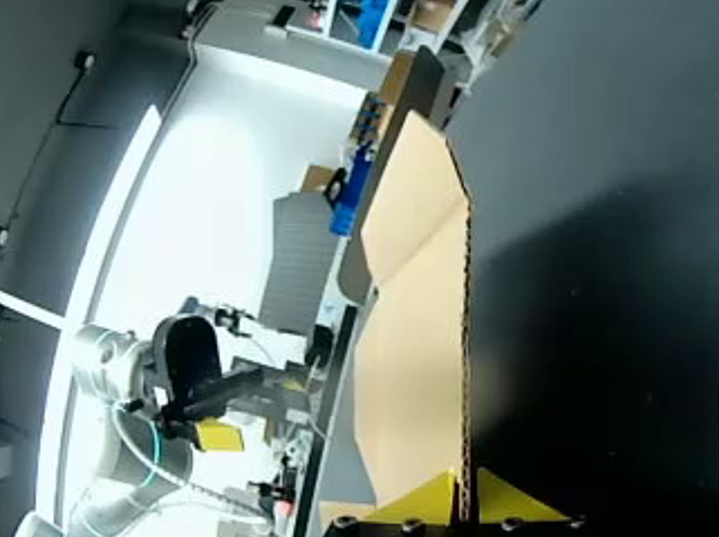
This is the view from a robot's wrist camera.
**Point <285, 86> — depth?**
375.9 centimeters

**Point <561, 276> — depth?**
19.6 centimeters

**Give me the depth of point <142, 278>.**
331.0 centimeters

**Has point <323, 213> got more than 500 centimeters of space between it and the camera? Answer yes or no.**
no

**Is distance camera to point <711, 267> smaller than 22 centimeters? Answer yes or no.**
yes

